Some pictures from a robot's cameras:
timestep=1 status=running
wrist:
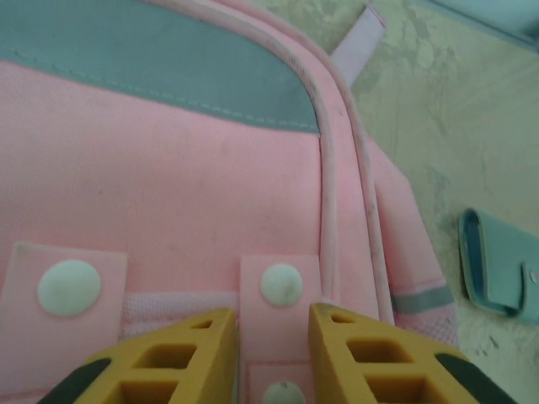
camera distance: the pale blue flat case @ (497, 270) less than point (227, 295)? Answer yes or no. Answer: No
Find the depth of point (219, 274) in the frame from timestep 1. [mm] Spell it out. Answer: Ninety-nine millimetres
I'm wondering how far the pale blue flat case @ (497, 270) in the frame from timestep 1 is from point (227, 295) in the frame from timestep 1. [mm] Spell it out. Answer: Two hundred forty-three millimetres
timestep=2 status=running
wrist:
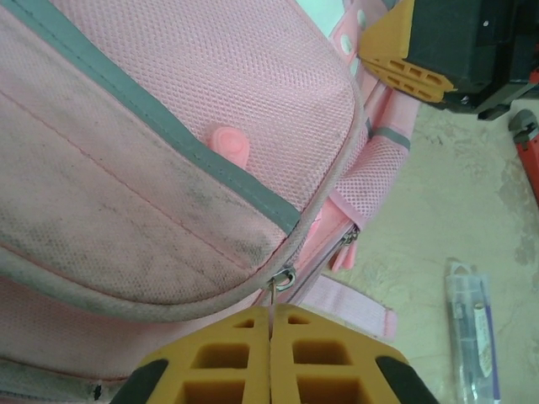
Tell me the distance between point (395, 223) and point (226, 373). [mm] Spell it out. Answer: Two hundred eighty-nine millimetres
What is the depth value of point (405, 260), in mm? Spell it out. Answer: Three hundred eighteen millimetres
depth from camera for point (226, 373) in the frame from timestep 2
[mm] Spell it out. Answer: Sixty millimetres
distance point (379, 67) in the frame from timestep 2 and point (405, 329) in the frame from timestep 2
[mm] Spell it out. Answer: Two hundred thirty-three millimetres
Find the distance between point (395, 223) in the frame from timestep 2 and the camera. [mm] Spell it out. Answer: Three hundred seventeen millimetres
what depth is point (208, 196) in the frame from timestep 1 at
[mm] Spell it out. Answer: One hundred five millimetres
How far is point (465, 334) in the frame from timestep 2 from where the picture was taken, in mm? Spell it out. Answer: Three hundred twenty-seven millimetres
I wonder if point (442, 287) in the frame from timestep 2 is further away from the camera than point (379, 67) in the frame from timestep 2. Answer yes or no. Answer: Yes
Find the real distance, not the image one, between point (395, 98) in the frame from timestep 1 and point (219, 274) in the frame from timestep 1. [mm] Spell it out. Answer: Two hundred forty-four millimetres
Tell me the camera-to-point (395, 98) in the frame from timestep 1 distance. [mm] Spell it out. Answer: Two hundred seventy-eight millimetres
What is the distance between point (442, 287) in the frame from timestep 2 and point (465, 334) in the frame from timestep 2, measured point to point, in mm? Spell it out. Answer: Forty-nine millimetres
